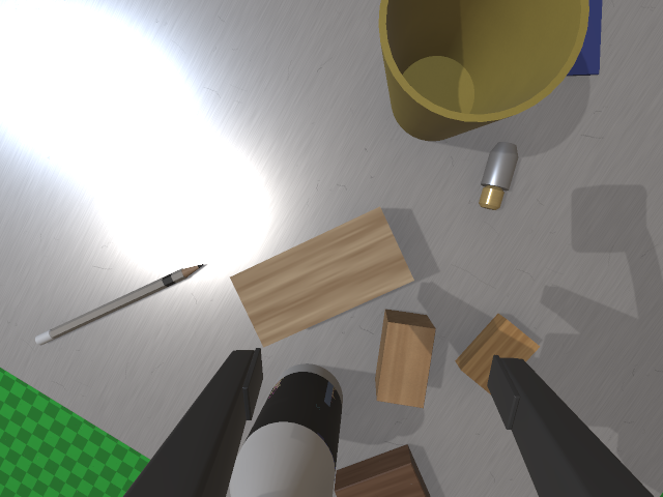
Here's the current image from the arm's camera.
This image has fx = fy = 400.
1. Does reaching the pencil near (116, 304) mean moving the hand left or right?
left
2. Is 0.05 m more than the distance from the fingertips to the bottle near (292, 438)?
No.
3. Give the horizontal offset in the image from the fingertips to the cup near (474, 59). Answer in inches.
right: 2.6
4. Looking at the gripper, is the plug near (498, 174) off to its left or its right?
right
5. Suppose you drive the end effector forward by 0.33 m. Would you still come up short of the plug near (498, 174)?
No.
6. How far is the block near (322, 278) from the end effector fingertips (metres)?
0.112
